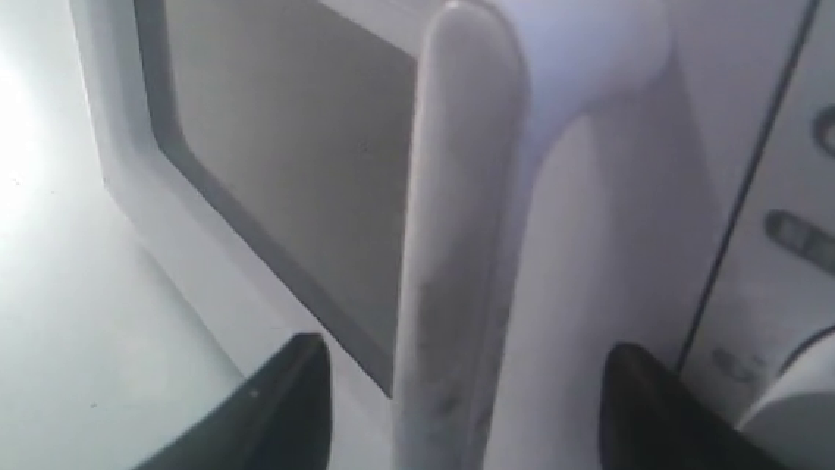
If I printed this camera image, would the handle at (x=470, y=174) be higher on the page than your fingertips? yes
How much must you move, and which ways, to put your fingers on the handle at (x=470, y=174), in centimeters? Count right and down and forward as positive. (+0.1, -3.9, -0.1)
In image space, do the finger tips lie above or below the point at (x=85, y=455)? above
